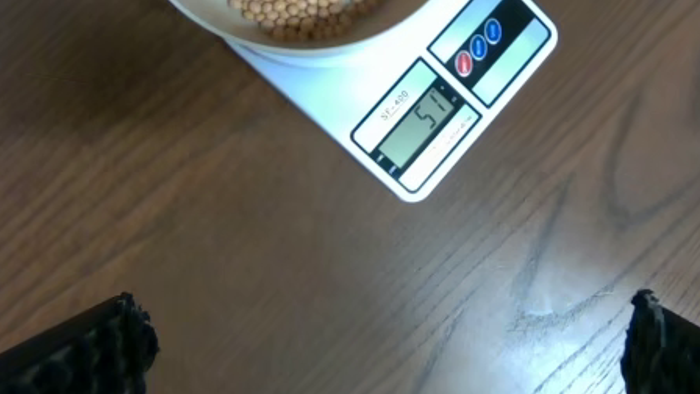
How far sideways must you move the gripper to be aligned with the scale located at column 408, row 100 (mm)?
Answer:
right by 10mm
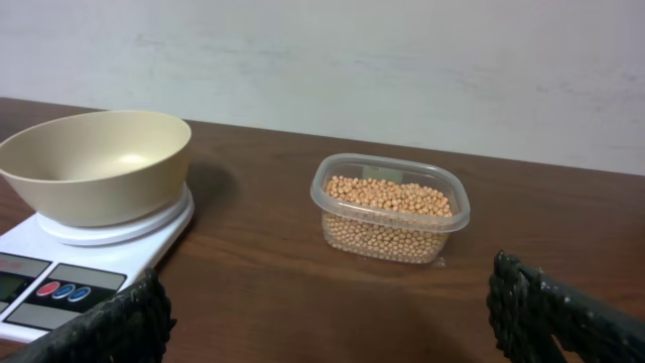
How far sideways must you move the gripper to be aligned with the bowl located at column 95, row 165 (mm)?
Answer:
left by 262mm
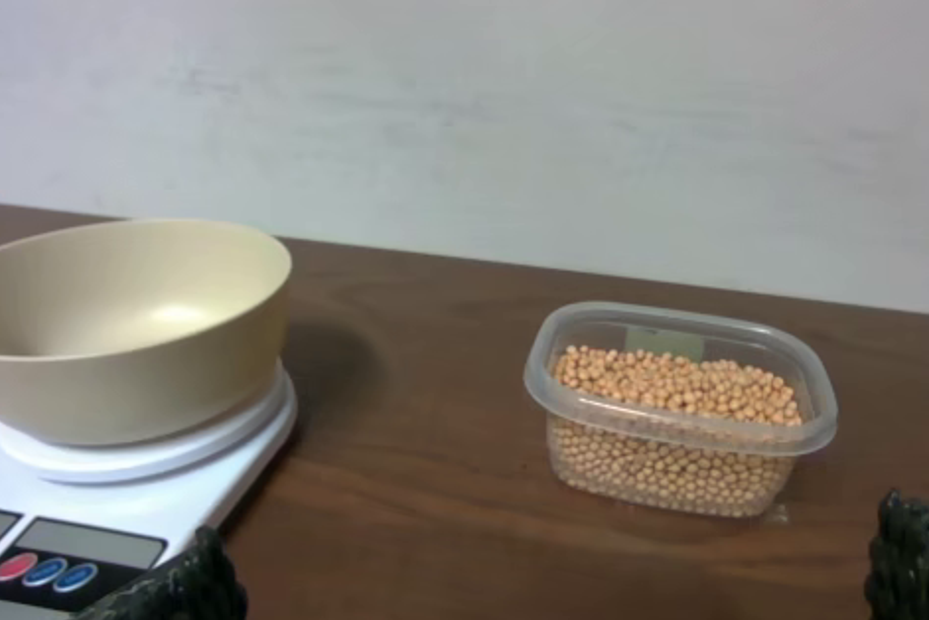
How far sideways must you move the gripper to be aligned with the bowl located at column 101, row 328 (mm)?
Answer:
left by 261mm
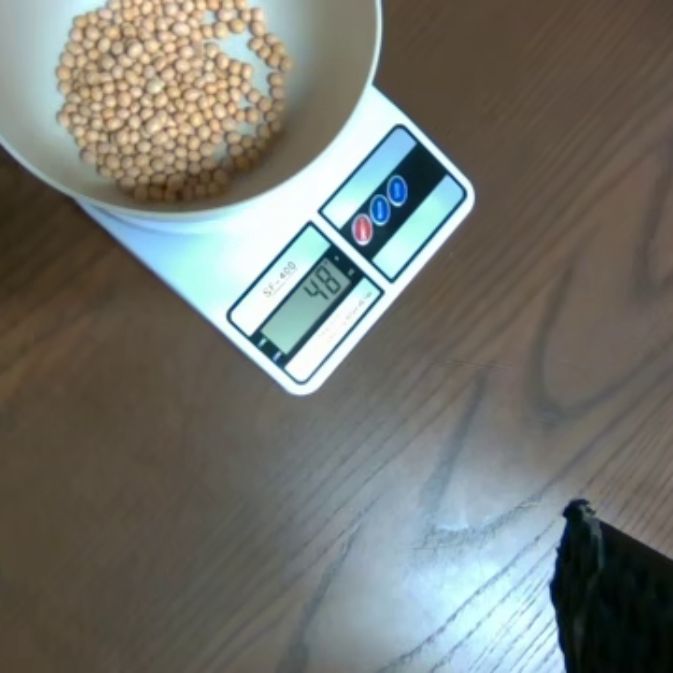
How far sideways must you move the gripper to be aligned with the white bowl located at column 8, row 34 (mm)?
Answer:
left by 113mm
